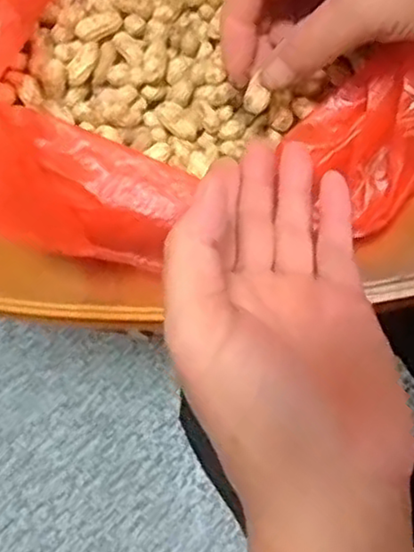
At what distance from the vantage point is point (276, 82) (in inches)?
12.97

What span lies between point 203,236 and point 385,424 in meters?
0.09

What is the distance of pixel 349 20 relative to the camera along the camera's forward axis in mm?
284

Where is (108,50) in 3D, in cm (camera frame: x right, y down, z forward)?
(-5.5, -12.6, 37.9)

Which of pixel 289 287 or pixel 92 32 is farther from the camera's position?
pixel 92 32

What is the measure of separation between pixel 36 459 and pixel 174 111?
91.1 centimetres

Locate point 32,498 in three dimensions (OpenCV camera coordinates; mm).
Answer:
(-264, 336, 1145)

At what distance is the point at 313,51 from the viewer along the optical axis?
1.010ft

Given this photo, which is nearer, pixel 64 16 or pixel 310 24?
pixel 310 24

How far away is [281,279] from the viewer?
30.8cm

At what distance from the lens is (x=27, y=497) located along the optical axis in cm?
114.7

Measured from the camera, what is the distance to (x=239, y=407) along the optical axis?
23.2 centimetres

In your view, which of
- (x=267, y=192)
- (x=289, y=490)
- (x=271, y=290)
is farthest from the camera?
(x=267, y=192)

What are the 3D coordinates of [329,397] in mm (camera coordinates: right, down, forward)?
(43, 41, 246)

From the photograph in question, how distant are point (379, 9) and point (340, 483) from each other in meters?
0.18

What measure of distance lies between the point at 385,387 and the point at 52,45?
25.4 centimetres

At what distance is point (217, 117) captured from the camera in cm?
38.2

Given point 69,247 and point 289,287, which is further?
point 69,247

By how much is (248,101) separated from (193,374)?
15.8 cm

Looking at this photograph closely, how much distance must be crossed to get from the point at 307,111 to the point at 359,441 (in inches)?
7.40

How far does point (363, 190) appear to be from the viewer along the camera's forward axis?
0.37m

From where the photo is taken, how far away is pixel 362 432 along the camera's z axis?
0.24m

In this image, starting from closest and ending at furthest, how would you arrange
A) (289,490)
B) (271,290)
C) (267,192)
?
(289,490)
(271,290)
(267,192)
